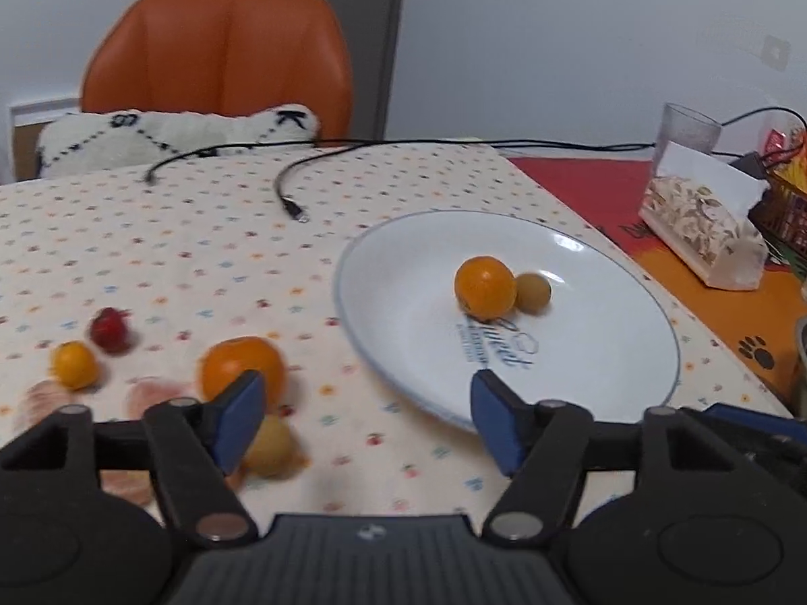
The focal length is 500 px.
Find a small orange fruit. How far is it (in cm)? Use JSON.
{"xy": [485, 289], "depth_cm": 29.2}
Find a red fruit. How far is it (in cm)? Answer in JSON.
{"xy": [107, 332], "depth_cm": 24.4}
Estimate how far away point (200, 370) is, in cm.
21.9
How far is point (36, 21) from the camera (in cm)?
118.9
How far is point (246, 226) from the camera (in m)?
0.387
